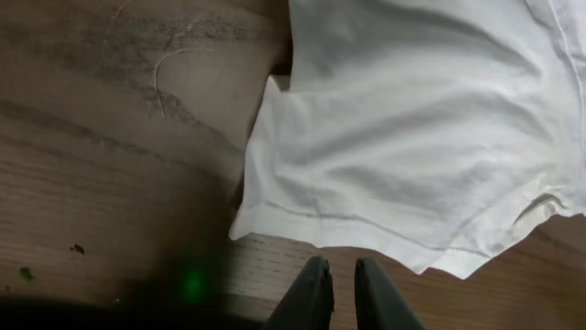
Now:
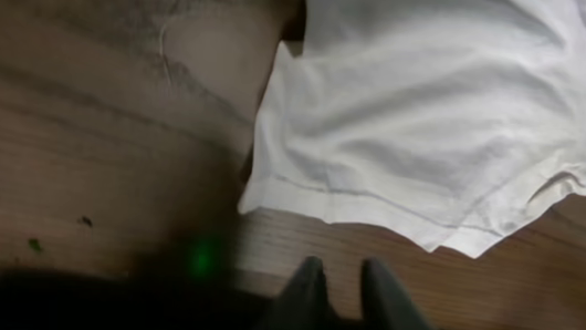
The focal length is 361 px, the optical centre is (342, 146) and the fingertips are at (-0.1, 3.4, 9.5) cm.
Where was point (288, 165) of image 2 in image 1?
[278, 191]
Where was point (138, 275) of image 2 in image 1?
[130, 301]
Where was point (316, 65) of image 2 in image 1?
[304, 97]
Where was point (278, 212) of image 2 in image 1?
[268, 237]
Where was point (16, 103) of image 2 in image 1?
[12, 136]
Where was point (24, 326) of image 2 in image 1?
out of view
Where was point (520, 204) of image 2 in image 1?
[506, 225]
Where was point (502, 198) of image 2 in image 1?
[488, 220]
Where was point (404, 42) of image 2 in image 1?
[387, 75]
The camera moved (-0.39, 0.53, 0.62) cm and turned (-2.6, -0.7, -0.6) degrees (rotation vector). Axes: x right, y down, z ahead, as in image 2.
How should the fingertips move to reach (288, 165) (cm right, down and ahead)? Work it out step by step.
In image 1: (278, 191)
Lens distortion: small
With the camera's turn undone = (278, 191) rotated by (2.6, 0.7, 0.6) degrees = (282, 174)
Disparity in y = 174 - 165 = 9 px, too small to triangulate
Estimated depth ≈ 18.0 cm
Right of the camera = (x - centre x) × depth / focal length = (288 - 342) × 18.0 / 361 = -2.7 cm
Down from the camera = (y - centre y) × depth / focal length = (165 - 146) × 18.0 / 361 = 0.9 cm
From the fingertips = (right, down, depth) - fingertips = (-2.7, 0.9, 18.0) - (-0.1, 3.4, 9.5) = (-2.6, -2.5, 8.5) cm
If I closed now, would that point be between the fingertips? no
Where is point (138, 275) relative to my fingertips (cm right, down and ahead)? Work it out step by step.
In image 1: (130, 301)
Lens distortion: small
With the camera's turn undone = (130, 301) rotated by (2.6, 0.7, 0.6) degrees = (138, 279)
Disparity in y = 279 - 275 = 4 px, too small to triangulate
Estimated depth ≈ 21.0 cm
Right of the camera ≈ -12.0 cm
Down from the camera ≈ 7.6 cm
From the fingertips = (right, down, depth) - fingertips = (-12.0, 7.6, 21.0) - (-0.1, 3.4, 9.5) = (-11.9, 4.2, 11.5) cm
If I closed now, would that point be between the fingertips? no
